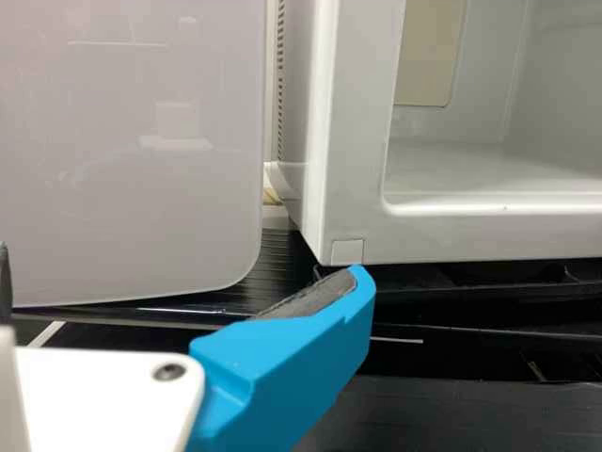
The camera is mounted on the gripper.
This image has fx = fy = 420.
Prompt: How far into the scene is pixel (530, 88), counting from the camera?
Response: 475 mm.

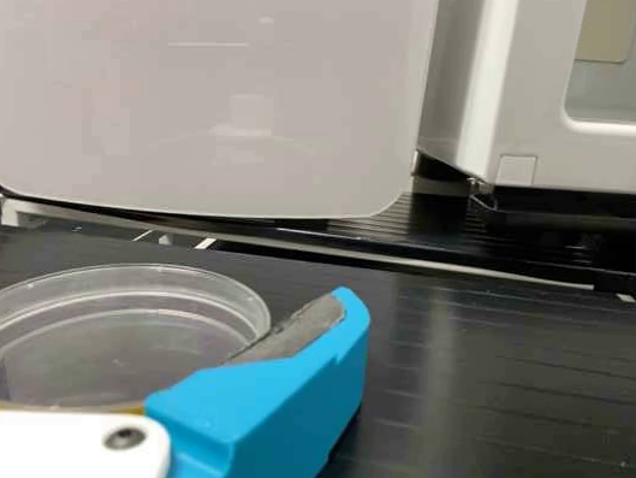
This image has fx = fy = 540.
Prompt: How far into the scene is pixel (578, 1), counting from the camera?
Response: 264 mm.

